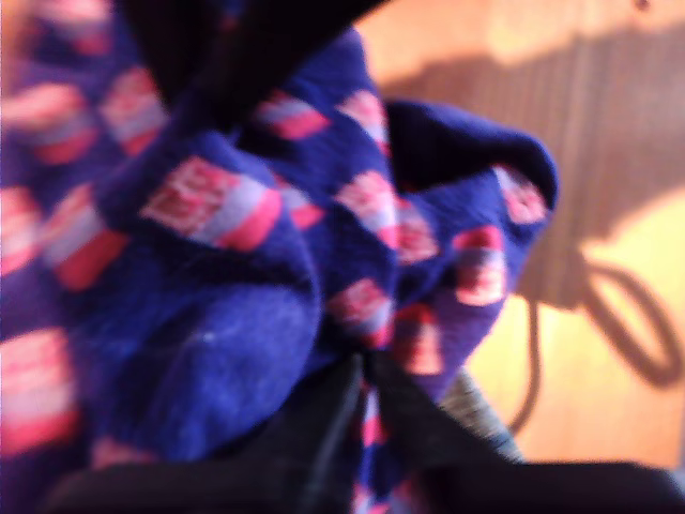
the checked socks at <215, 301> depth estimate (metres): 0.092
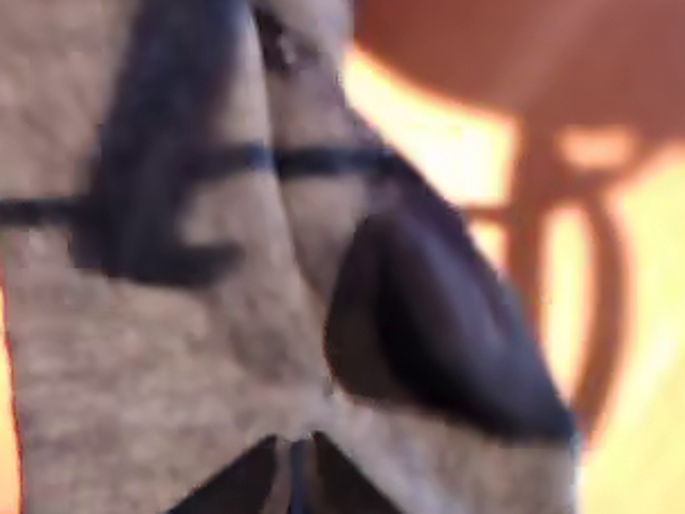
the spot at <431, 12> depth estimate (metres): 0.165
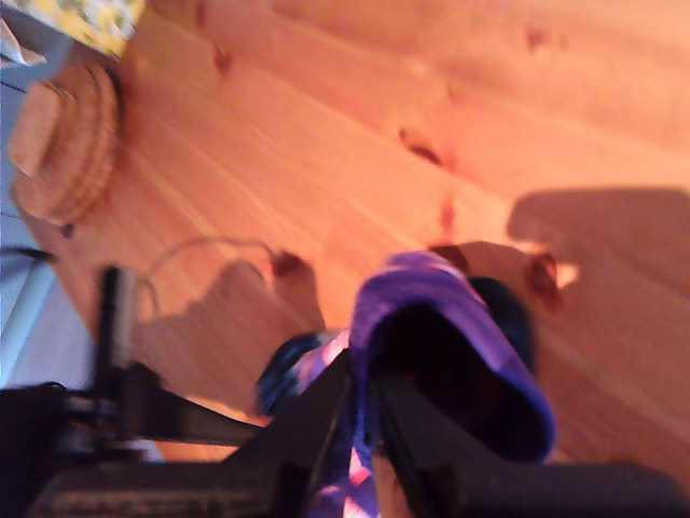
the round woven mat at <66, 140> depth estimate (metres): 0.536
